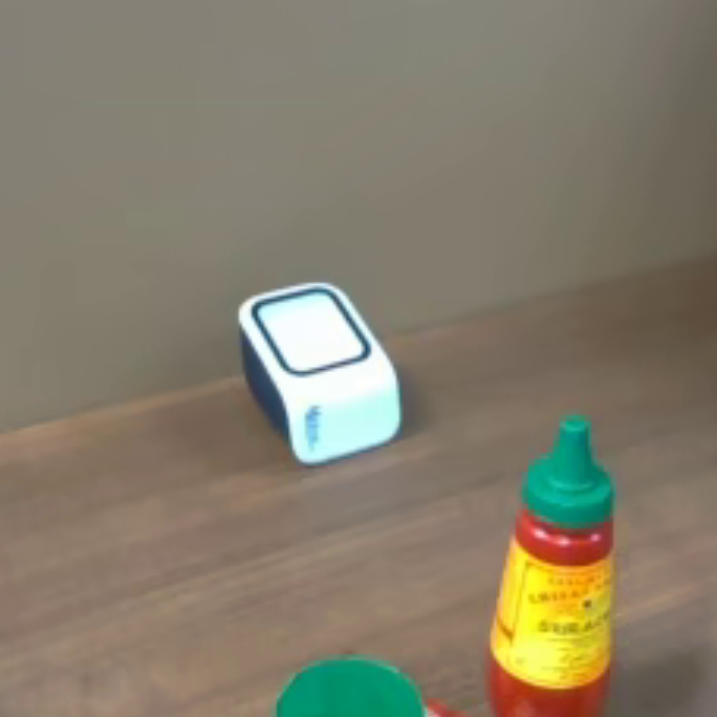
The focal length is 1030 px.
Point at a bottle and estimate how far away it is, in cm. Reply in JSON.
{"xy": [555, 608], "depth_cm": 47.1}
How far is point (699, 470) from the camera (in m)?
0.720
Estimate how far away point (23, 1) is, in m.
0.654
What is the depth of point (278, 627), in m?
0.600
